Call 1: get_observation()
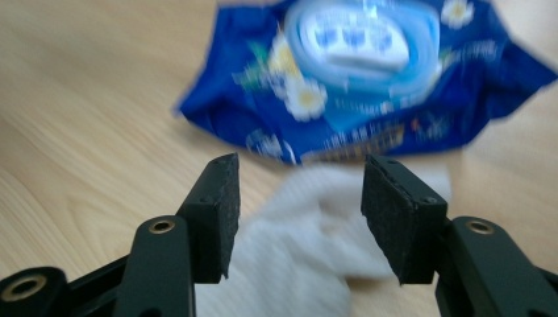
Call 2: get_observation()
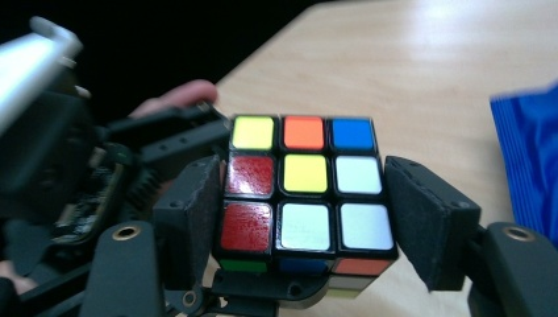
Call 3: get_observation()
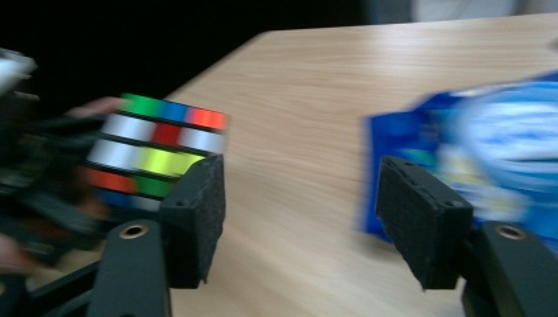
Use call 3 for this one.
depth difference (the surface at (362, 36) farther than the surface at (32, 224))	32 centimetres
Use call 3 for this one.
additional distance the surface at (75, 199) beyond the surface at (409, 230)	12 centimetres
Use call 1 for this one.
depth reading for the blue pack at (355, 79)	17 centimetres
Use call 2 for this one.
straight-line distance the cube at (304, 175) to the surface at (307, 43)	46 centimetres
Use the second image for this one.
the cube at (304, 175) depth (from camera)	9 centimetres
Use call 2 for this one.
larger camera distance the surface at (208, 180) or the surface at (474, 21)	the surface at (474, 21)
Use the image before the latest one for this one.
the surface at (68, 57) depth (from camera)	9 centimetres
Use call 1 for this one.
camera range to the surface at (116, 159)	18 centimetres
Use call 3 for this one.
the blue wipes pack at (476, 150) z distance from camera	18 centimetres
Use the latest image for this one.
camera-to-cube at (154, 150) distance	17 centimetres
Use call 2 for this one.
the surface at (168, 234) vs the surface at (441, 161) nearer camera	the surface at (168, 234)
